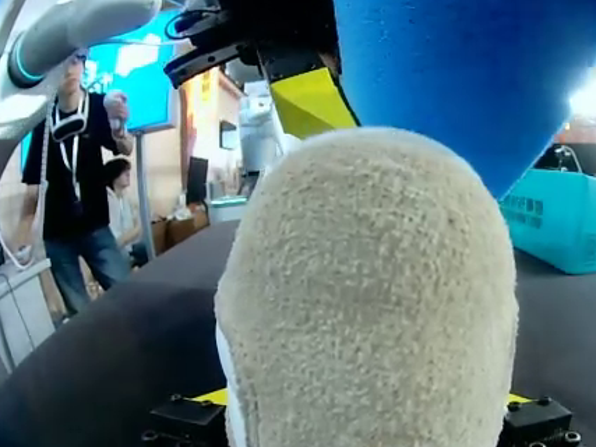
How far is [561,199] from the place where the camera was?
11.22 inches

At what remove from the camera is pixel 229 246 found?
0.544m

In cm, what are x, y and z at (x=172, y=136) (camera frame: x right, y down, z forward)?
(-196.9, -138.6, 412.3)

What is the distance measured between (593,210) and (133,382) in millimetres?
529

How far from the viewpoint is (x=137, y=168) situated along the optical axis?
4.385 ft

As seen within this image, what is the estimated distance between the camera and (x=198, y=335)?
22.5 cm

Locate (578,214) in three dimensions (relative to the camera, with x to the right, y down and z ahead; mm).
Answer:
(354, -33, 252)

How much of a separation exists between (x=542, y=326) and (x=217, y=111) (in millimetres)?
5755

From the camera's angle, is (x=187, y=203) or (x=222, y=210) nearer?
(x=222, y=210)

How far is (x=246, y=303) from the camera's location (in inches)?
1.88

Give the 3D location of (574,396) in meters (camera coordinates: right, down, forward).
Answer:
(0.158, 0.095, 0.090)

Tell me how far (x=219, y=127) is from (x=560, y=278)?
563.5 centimetres

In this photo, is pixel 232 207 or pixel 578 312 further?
pixel 232 207

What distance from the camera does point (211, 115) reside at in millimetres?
4952

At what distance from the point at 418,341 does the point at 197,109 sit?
5.261m

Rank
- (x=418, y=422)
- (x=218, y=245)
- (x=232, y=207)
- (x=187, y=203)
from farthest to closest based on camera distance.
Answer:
(x=187, y=203) > (x=232, y=207) > (x=218, y=245) > (x=418, y=422)

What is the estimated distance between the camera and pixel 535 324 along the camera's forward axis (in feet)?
0.573

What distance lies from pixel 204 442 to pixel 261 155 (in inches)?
78.87

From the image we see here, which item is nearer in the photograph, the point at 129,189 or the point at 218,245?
the point at 218,245

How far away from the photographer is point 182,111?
14.013 feet

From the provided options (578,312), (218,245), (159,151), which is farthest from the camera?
(159,151)

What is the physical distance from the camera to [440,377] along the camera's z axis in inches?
1.46
